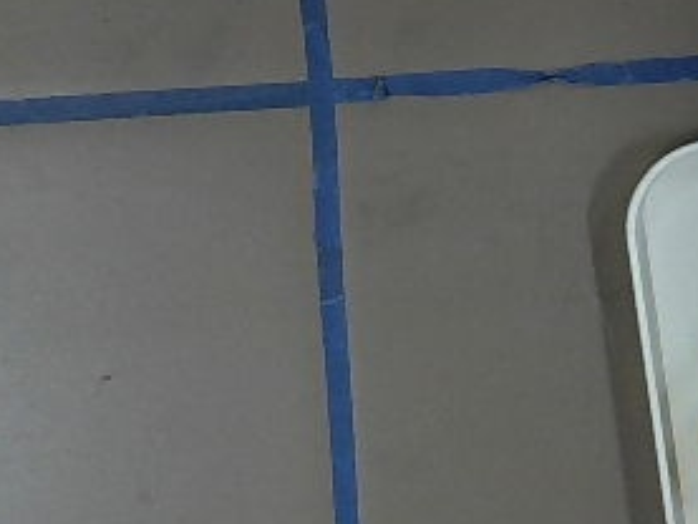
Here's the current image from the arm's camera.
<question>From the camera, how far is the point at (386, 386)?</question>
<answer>Roughly 48.1 cm from the viewpoint.</answer>
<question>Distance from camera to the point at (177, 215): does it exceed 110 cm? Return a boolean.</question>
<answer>false</answer>
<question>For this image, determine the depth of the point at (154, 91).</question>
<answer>Estimated at 46.0 cm.</answer>
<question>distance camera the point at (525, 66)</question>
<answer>About 46.3 cm.</answer>
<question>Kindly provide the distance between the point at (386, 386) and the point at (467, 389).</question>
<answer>They're about 3.3 cm apart.</answer>
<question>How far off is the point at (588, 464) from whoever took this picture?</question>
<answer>Somewhere near 48.9 cm.</answer>
